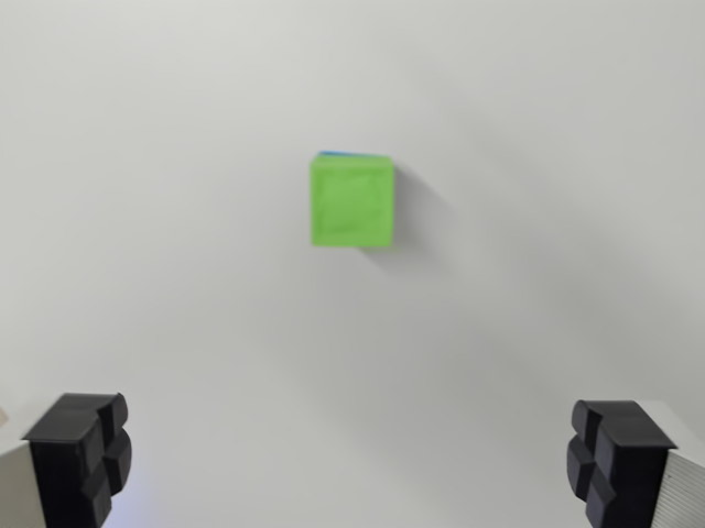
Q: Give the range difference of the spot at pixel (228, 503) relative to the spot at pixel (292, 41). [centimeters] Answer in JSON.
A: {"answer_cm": 10.7}
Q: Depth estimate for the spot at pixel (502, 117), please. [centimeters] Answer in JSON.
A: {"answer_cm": 44.2}
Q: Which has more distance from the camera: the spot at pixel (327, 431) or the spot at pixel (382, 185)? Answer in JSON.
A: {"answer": "spot at pixel (327, 431)"}
